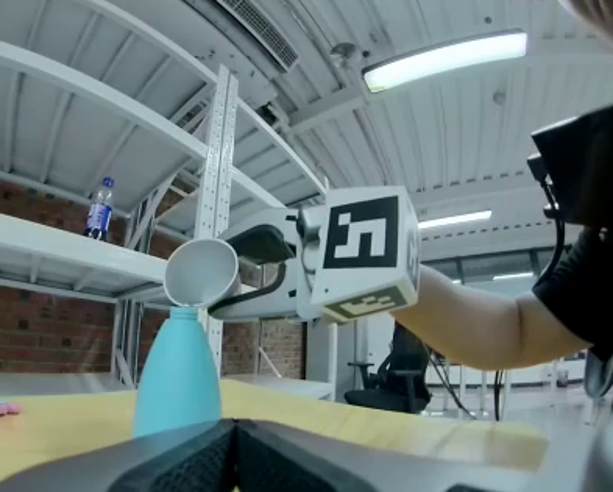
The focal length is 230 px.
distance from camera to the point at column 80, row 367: 0.581 metres.
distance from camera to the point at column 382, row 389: 1.674 metres.
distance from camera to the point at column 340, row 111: 2.019 metres.
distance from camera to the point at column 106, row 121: 0.513 metres.
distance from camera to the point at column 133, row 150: 0.640 metres.
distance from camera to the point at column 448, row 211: 3.916 metres.
